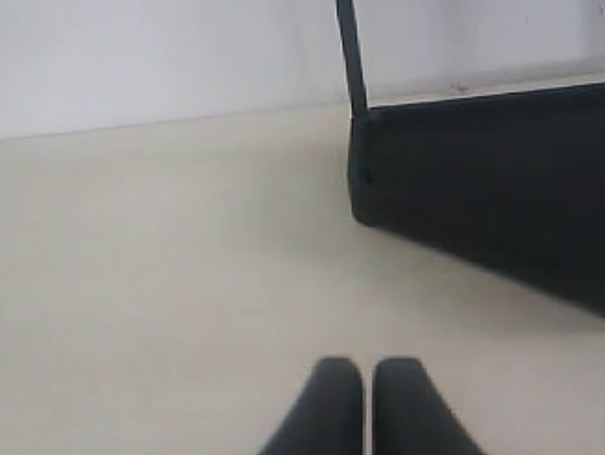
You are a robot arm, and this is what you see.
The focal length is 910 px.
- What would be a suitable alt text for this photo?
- A robot gripper's view of a pale surface with a dark object at the right, in front of a whitish background.
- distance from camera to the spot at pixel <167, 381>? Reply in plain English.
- Close to 452 mm.
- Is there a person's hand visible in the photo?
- No, there isn't.
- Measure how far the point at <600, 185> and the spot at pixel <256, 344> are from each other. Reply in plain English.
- They're about 215 mm apart.
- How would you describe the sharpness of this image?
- The image is rather soft and slightly blurry, with little fine detail.
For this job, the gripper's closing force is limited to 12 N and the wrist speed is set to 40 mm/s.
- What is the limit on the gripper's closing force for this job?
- The gripper's closing force is limited to 12 N.
